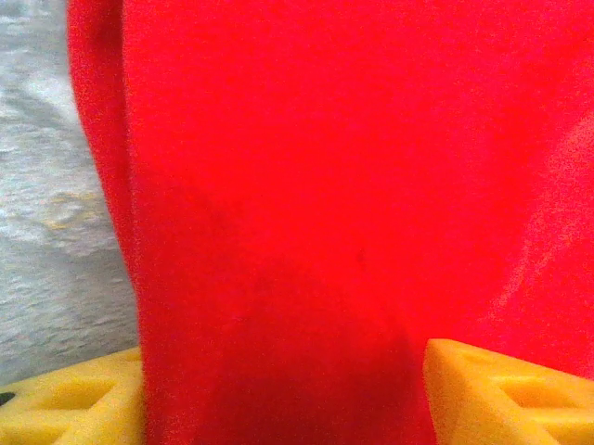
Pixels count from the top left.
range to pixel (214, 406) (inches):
3.4
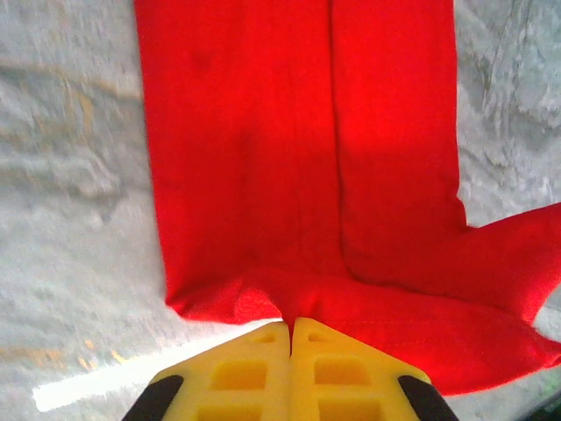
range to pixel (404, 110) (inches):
10.0
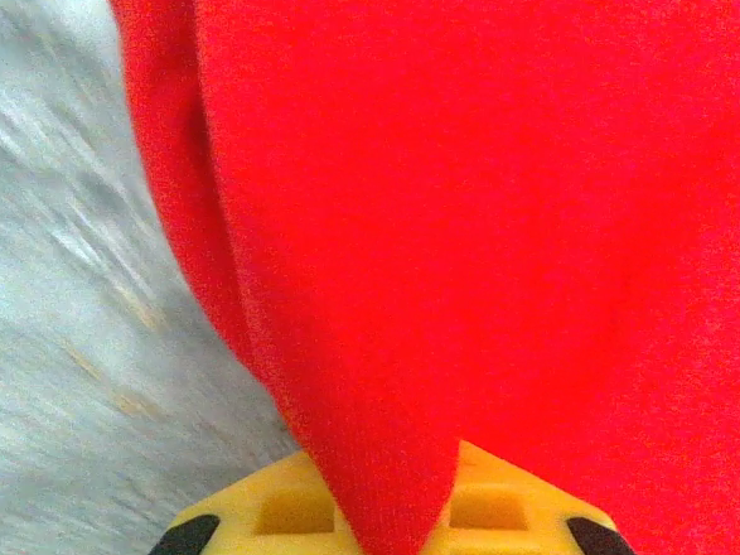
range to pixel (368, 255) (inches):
4.7
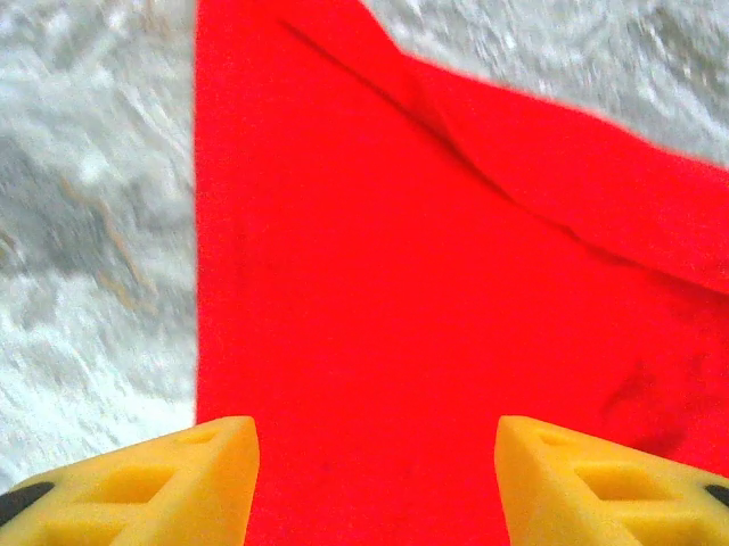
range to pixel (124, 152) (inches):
7.8
